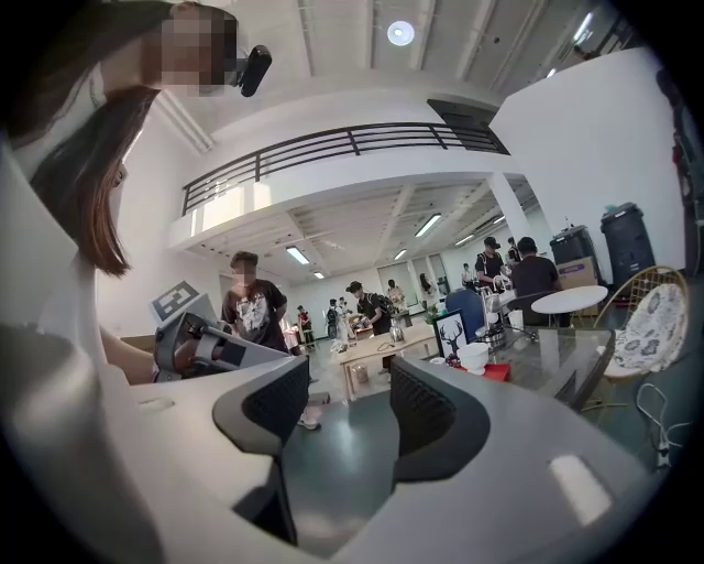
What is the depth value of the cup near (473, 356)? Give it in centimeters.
Somewhere near 42.5 cm.

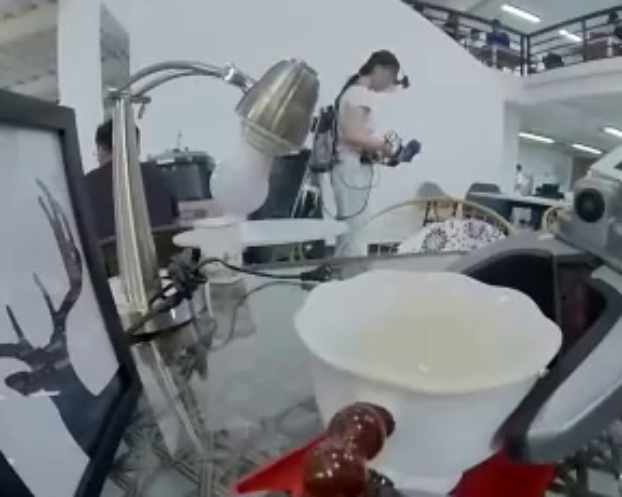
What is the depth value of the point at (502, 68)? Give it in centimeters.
Somewhere near 447.2 cm.

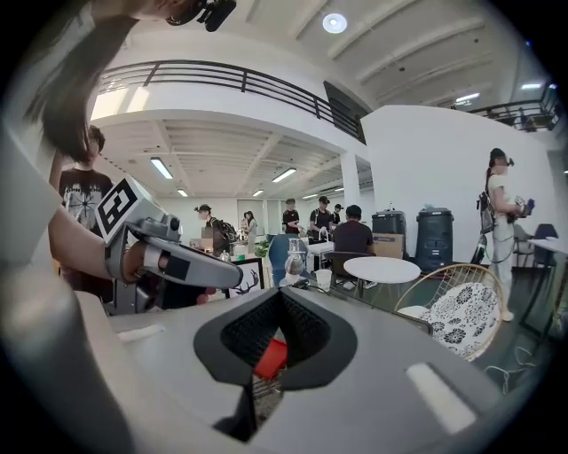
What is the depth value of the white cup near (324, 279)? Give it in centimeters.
Somewhere near 55.7 cm.

